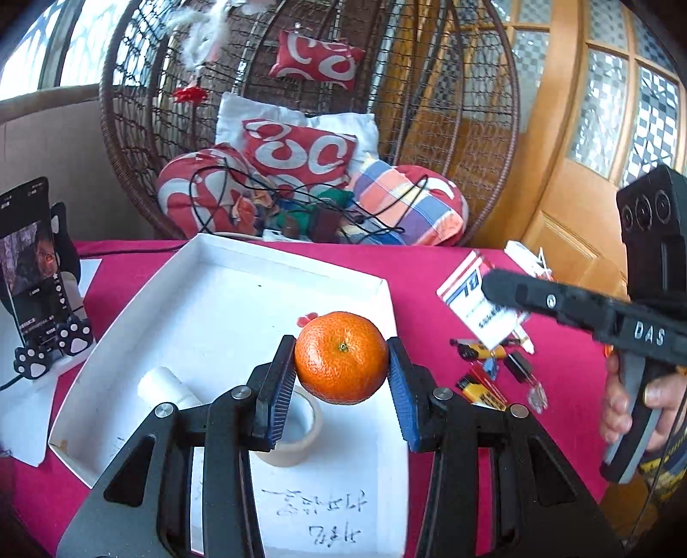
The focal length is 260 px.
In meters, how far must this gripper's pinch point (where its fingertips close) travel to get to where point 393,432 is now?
0.11

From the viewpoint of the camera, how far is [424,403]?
73 millimetres

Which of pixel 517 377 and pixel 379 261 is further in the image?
pixel 379 261

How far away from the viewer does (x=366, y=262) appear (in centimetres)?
42.5

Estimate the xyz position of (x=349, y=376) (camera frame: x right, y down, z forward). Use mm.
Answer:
(3, 36, 95)

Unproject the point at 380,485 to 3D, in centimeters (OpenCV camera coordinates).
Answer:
(3.1, 15.9, 15.9)

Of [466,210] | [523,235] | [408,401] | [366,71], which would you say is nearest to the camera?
[408,401]

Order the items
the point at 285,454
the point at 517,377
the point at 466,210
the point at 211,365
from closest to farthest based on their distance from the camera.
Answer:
1. the point at 285,454
2. the point at 211,365
3. the point at 517,377
4. the point at 466,210

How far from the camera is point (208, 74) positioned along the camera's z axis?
0.53 meters

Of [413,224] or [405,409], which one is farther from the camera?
[413,224]

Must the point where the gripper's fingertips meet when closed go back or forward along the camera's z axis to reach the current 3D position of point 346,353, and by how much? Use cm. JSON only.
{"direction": "back", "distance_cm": 3.1}

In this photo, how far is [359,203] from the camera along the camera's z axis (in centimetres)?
68.9

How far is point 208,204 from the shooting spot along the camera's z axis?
0.36 meters

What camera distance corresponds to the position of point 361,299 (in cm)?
33.5

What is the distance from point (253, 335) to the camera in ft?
0.83

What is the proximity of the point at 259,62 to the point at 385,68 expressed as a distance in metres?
0.45

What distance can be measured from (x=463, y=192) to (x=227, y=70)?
82.7cm

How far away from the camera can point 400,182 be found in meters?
0.63

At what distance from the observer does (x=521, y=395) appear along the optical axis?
26.3 cm

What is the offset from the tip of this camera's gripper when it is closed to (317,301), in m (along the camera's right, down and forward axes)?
(-0.027, -0.010, 0.187)

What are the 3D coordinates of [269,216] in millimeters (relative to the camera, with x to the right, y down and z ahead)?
(-153, -139, 545)

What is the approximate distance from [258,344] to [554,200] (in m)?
0.82

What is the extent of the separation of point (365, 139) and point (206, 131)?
521 millimetres

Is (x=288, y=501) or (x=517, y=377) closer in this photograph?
(x=288, y=501)

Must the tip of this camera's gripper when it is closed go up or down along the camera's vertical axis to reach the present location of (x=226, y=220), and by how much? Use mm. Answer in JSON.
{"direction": "up", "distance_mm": 131}

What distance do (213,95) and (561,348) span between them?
3.589 ft

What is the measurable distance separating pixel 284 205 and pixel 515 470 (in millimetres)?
699
